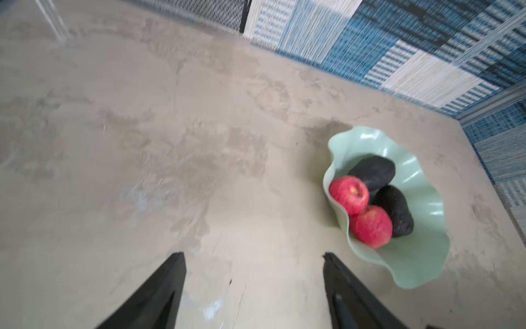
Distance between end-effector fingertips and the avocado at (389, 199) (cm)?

31.4 centimetres

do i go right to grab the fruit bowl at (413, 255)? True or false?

true

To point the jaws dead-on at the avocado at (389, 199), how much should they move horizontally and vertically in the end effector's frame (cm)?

23.1 centimetres to the right / 10.7 centimetres down

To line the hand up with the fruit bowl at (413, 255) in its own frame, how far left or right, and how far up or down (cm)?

24.5 centimetres to the right / 16.0 centimetres down

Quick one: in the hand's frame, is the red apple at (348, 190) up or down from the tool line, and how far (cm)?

7.4 centimetres down

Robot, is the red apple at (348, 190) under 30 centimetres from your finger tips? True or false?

true

